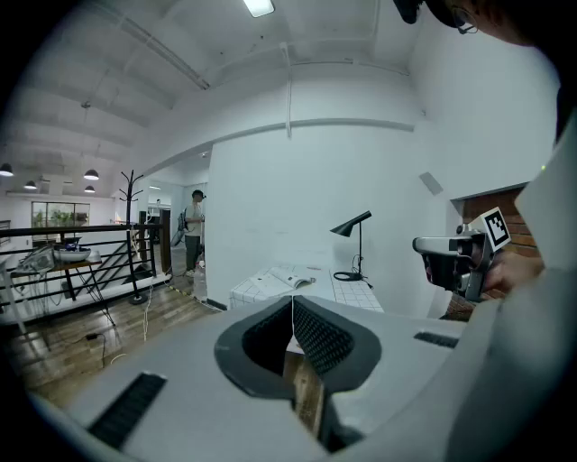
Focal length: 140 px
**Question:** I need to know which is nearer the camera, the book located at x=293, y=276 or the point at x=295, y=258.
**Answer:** book located at x=293, y=276

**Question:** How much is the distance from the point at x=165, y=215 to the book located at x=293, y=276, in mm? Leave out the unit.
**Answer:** 2580

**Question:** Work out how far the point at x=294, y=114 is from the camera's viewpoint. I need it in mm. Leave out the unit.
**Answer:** 1142

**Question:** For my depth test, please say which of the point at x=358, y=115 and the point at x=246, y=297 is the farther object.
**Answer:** point at x=358, y=115

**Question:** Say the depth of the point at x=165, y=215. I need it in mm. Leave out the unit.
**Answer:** 1945

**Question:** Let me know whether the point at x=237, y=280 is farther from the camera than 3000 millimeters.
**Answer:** No.

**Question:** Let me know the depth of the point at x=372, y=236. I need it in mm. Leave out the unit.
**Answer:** 1064

